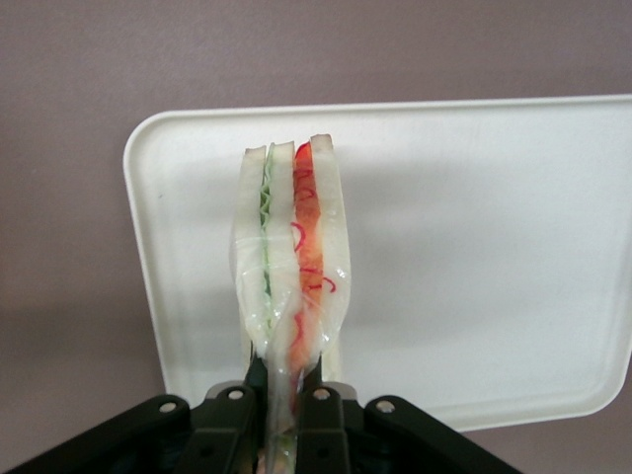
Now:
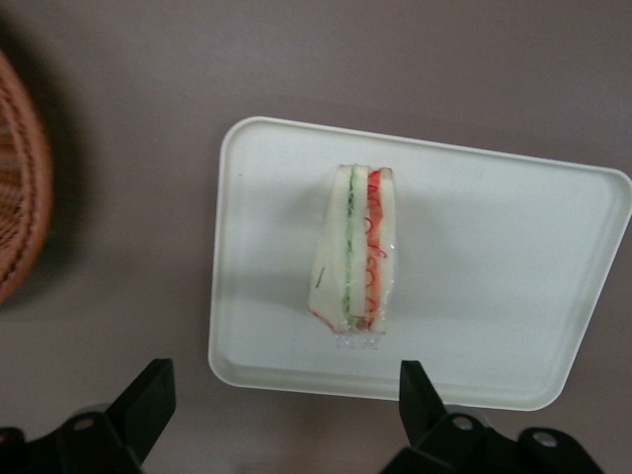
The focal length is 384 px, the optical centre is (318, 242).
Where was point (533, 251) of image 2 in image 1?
[560, 219]
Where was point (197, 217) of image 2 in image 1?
[118, 261]
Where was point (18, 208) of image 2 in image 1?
out of view
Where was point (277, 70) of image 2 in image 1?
[177, 44]
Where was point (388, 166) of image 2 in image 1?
[353, 146]
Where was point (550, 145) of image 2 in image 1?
[560, 78]
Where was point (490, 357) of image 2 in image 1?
[528, 360]
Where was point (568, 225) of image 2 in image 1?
[599, 178]
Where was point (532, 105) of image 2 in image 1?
[528, 28]
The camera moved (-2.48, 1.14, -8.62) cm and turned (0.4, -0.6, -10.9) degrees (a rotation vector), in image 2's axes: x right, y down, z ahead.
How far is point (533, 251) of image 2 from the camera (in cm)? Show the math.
Same point in image 1: (560, 219)
Lens distortion: small
Without the rotation = (560, 219) rotated by (-0.4, 0.6, 10.9) degrees = (565, 268)
Shift in x = 565 - 533 = 32 px
Pixels from centre = 565 - 318 = 247 px
Depth = (focal length × move right - pixels from centre × move ahead) / shift = (384 × (-2.48) - 247 × (-8.62)) / 32 = (-952.32 - (-2129.14)) / 32 = 1176.82 / 32 = 36.8 cm
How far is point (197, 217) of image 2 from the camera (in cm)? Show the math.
Same point in image 1: (118, 261)
Lens distortion: small
Without the rotation = (118, 261) rotated by (-0.4, 0.6, 10.9) degrees = (123, 226)
Shift in x = 123 - 197 = -74 px
Pixels from centre = 123 - 318 = -195 px
Depth = (focal length × move right - pixels from centre × move ahead) / shift = (384 × (-2.48) - (-195) × (-8.62)) / (-74) = (-952.32 - 1680.9) / (-74) = -2633.22 / (-74) = 35.6 cm
